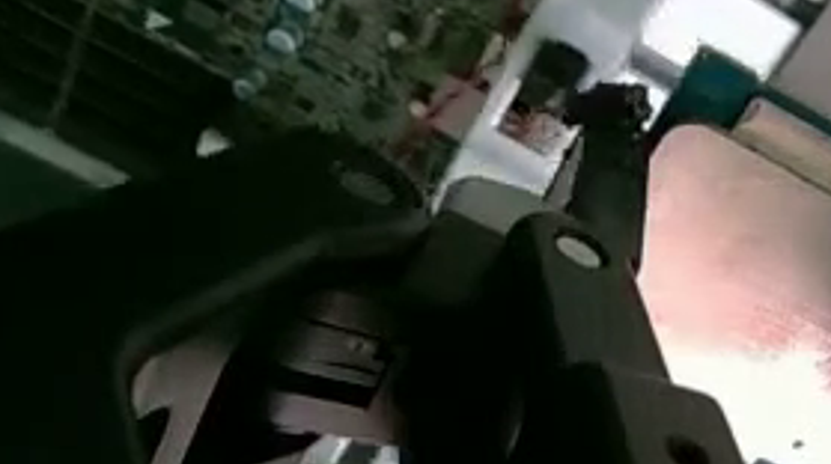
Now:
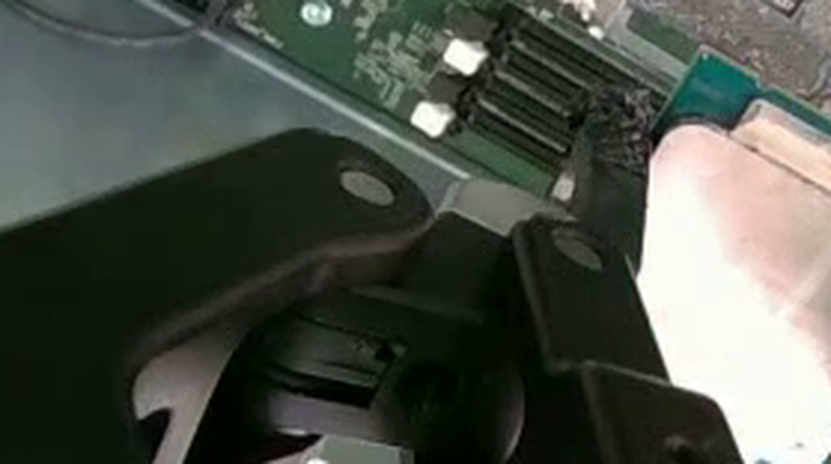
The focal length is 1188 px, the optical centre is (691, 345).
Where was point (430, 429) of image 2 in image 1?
on the gripper
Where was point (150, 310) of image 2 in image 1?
on the gripper
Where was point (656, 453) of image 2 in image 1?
on the gripper
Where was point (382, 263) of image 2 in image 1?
on the gripper
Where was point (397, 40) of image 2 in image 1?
out of view
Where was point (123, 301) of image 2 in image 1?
on the gripper
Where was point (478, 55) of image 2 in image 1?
out of view
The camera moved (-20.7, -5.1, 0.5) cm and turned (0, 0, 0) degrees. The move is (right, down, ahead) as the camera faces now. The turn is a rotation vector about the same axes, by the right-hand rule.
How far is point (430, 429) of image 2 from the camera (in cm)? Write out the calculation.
In image 1: it moves with the camera, so can't triangulate
Depth ≈ 10.7 cm
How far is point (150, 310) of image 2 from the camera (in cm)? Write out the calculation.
In image 1: it moves with the camera, so can't triangulate
Depth ≈ 8.1 cm
